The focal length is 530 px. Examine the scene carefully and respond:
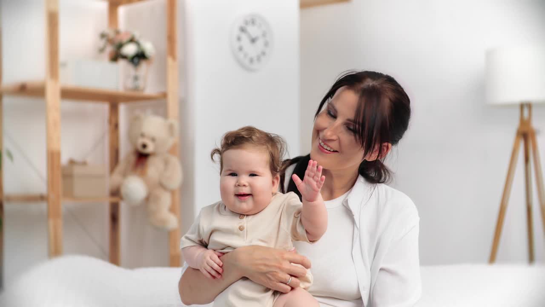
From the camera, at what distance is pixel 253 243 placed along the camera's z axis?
107 centimetres

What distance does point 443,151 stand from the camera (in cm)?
364

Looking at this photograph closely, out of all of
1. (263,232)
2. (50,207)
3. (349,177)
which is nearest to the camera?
(263,232)

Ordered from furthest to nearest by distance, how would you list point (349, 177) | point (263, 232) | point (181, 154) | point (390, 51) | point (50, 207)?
1. point (390, 51)
2. point (181, 154)
3. point (50, 207)
4. point (349, 177)
5. point (263, 232)

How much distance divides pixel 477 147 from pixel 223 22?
6.06ft

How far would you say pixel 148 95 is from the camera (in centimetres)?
287

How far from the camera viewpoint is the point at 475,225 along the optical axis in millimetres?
3559

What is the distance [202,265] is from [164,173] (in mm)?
1786

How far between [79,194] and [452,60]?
2.53 meters

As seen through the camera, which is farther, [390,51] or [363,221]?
[390,51]

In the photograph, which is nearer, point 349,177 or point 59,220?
point 349,177

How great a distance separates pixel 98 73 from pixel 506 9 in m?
2.64

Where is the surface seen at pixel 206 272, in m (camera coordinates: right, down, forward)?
(-0.13, 0.24, 1.06)

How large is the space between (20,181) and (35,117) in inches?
13.6

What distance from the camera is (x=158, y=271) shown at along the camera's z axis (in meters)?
1.74

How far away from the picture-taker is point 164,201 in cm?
282

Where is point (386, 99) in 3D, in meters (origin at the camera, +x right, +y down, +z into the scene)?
(0.24, -0.11, 1.14)

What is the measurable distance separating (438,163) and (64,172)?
239cm

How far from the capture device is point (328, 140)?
3.72 ft

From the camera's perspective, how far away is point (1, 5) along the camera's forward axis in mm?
2779

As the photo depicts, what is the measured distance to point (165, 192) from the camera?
2830 mm

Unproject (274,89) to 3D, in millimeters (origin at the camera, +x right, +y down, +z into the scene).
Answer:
(12, -413, 3432)
